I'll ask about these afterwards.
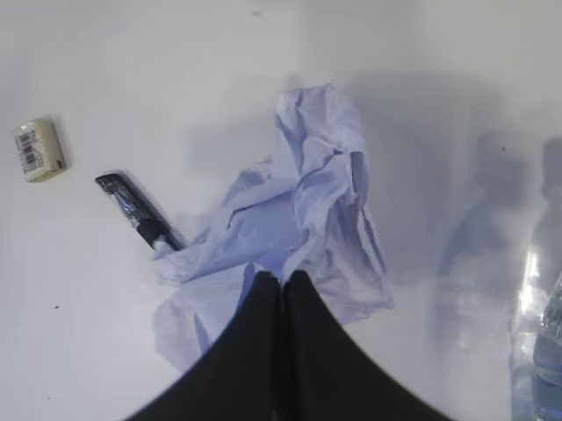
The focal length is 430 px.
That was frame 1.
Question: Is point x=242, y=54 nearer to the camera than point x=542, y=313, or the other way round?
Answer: point x=542, y=313

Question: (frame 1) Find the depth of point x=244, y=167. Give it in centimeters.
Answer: 22.4 cm

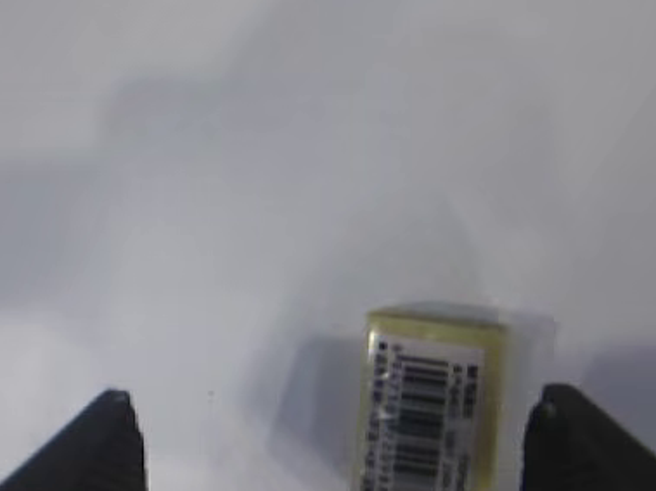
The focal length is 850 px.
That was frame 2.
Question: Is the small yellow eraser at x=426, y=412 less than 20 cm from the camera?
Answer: yes

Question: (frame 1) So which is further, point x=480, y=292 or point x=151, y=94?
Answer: point x=151, y=94

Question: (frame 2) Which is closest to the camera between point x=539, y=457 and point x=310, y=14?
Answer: point x=539, y=457

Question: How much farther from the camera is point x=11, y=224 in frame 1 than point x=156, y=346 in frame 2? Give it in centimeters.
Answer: 12.7 cm

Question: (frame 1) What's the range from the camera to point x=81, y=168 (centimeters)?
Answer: 25.7 cm

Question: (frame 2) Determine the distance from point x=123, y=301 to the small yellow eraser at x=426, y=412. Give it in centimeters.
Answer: 5.7 cm

